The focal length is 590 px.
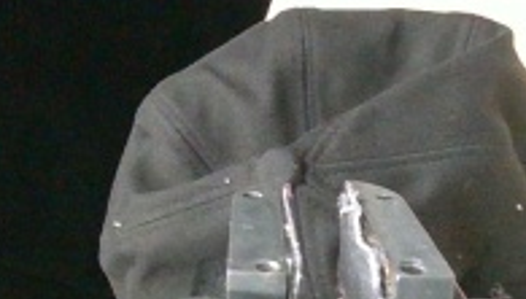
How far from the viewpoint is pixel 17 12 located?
1184 mm

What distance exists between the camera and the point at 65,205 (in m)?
1.27

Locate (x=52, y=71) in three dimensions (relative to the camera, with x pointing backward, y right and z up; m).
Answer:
(-1.235, -0.440, 0.162)

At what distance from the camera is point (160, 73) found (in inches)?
55.71

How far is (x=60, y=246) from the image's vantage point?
1260 millimetres

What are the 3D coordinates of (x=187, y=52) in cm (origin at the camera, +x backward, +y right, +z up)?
(-146.6, -18.6, 23.7)

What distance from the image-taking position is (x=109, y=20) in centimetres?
132.1

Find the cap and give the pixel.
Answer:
[392,125]

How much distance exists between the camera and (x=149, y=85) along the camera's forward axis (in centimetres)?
139.2

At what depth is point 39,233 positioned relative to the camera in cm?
122.6

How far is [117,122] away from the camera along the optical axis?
1.34m

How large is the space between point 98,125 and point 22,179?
0.20m
